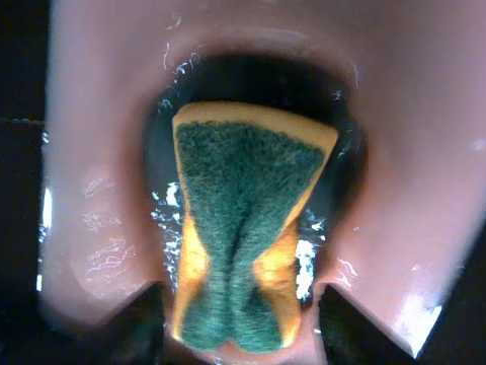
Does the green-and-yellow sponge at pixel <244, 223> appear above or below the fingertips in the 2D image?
above
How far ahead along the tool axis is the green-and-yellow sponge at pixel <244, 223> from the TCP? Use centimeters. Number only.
1.4
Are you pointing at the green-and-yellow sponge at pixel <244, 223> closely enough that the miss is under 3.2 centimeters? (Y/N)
Y
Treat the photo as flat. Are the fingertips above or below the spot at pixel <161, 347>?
above
